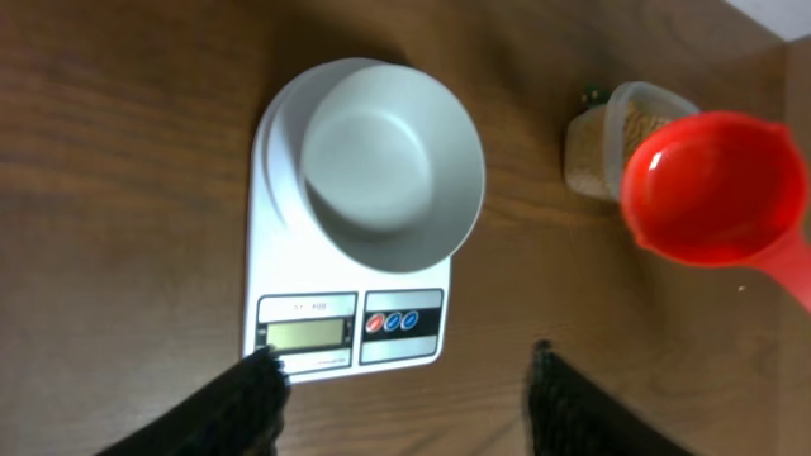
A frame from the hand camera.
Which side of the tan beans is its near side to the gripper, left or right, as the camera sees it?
left
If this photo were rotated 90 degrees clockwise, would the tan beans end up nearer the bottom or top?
bottom
